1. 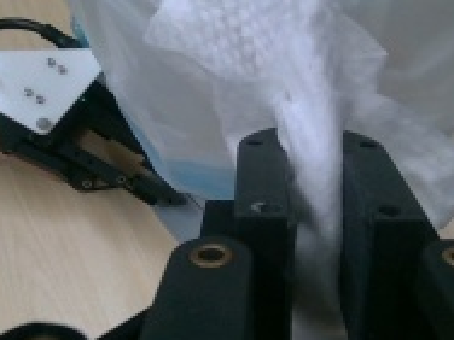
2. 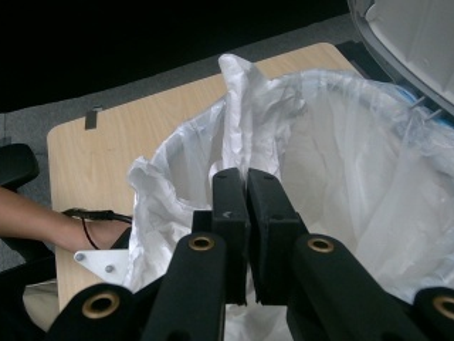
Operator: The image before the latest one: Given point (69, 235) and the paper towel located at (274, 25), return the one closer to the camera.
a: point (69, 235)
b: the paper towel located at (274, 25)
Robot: b
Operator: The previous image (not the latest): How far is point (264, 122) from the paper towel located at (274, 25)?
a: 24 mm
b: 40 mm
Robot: a
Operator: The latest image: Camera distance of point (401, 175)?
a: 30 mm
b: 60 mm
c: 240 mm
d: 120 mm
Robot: c
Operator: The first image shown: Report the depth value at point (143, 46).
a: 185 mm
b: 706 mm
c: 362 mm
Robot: a
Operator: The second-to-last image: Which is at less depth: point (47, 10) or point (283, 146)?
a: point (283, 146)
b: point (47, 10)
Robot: a
